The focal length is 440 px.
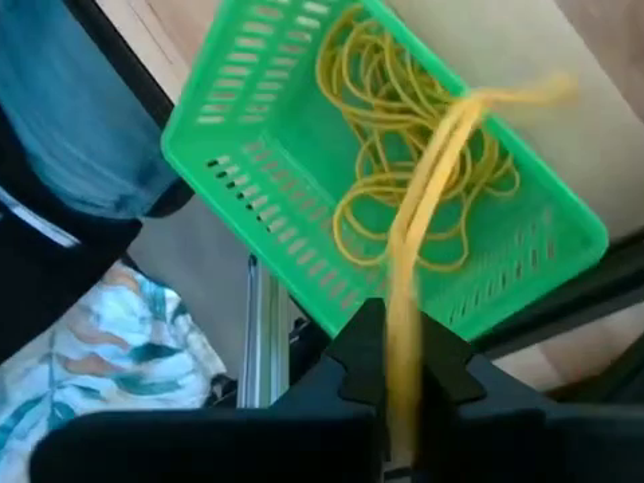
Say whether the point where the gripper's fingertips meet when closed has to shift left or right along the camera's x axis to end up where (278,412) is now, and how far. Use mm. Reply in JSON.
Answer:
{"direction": "left", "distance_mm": 21}

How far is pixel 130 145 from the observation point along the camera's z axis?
1.709ft

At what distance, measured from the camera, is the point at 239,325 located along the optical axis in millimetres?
1706

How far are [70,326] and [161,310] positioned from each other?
1.065 ft

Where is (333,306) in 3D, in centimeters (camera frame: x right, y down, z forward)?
(0.6, 3.0, 20.2)

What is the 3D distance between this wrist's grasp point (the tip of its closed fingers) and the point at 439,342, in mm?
32

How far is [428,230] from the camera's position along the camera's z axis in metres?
0.21

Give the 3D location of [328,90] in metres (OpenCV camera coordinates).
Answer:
(0.003, -0.069, 0.199)

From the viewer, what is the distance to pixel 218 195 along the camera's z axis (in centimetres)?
20.3

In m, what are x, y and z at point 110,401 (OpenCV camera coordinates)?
(-0.764, 0.582, 1.626)

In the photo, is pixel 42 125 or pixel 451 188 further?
pixel 42 125

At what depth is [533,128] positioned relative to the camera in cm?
17.3

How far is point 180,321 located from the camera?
6.104 ft

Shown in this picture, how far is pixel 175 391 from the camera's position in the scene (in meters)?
1.77

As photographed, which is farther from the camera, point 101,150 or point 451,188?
point 101,150

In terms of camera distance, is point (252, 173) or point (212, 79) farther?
point (252, 173)

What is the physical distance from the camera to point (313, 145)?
0.23 metres

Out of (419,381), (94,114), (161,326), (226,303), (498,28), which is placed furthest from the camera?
(161,326)

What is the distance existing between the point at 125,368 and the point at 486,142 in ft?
5.92

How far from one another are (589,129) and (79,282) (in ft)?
2.37

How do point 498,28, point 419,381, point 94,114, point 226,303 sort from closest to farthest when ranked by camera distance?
point 419,381 → point 498,28 → point 94,114 → point 226,303

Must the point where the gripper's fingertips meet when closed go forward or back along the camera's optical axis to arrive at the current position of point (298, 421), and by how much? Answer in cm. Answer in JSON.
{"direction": "back", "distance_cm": 7.4}

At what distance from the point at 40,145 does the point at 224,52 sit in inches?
17.86

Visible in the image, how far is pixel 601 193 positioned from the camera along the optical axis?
169mm

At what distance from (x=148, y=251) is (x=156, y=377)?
0.50m

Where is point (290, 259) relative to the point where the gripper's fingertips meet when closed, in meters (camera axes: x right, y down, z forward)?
(-0.032, -0.010, 0.096)

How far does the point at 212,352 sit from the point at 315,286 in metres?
1.78
